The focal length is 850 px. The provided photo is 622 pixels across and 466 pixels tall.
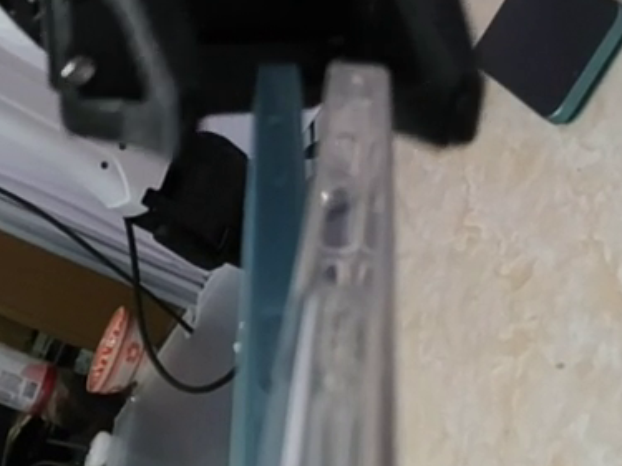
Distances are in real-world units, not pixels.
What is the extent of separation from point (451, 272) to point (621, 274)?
0.140m

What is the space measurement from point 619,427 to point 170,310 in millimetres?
656

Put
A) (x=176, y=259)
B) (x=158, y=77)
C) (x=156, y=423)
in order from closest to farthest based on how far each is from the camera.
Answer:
(x=158, y=77) < (x=156, y=423) < (x=176, y=259)

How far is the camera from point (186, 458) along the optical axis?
74.3 centimetres

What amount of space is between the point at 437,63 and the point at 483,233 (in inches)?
12.20

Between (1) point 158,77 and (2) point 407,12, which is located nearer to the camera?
(1) point 158,77

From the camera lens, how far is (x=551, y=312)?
14.66 inches

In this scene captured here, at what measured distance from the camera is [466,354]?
422 mm

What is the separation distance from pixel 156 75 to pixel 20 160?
777 millimetres

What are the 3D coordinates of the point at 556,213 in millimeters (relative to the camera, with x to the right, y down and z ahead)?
(118, -9, 400)

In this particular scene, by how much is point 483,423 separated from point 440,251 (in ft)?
0.434

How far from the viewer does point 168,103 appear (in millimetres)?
138

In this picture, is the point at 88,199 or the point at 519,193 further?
the point at 88,199

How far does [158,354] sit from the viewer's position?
1.013 metres

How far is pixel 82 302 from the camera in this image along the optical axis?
1.838m

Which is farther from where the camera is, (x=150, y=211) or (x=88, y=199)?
(x=88, y=199)

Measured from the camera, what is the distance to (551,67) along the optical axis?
17.35 inches

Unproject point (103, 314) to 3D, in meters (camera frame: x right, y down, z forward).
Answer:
(-0.464, 0.184, 1.865)

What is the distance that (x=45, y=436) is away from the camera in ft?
9.960

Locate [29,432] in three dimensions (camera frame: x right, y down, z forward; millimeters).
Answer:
(-1076, 770, 3112)

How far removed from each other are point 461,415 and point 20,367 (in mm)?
788

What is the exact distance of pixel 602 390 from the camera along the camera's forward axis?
0.322 m

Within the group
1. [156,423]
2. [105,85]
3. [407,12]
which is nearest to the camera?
[407,12]
